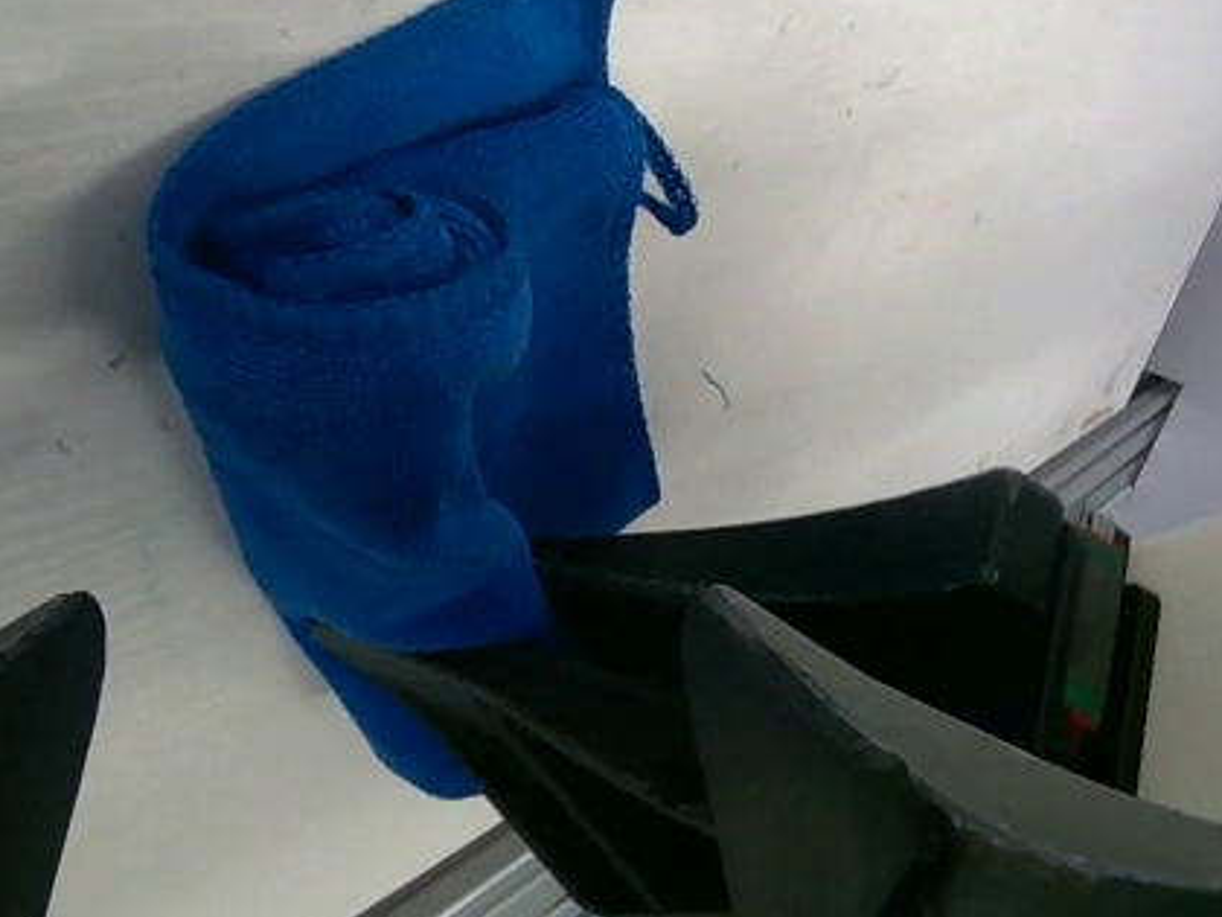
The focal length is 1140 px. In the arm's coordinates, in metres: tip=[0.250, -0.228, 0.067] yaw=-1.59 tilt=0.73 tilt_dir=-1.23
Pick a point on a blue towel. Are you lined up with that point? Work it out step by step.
Blue towel: at (391, 243)
Going straight down, the gripper lands at: (264, 485)
Offset right in the picture ≈ 0.023 m
Offset up in the picture ≈ 0.032 m
Picture right, in the arm's axes = (cos(yaw), sin(yaw)) = (cos(-1.59), sin(-1.59)) = (-0.019, -1.000)
Picture up, in the arm's axes = (-sin(yaw), cos(yaw)) = (1.000, -0.019)
Move = offset right × picture right + offset up × picture up = 0.023 × (-0.019, -1.000) + 0.032 × (1.000, -0.019) = (0.032, -0.024) m
New position = tip + move = (0.250, -0.228) + (0.032, -0.024) = (0.282, -0.252) m
Distance to move = √(0.032² + (-0.024)²) = 0.040 m
Lined up (within 0.02 m)? 0.040 ≥ 0.02, so no
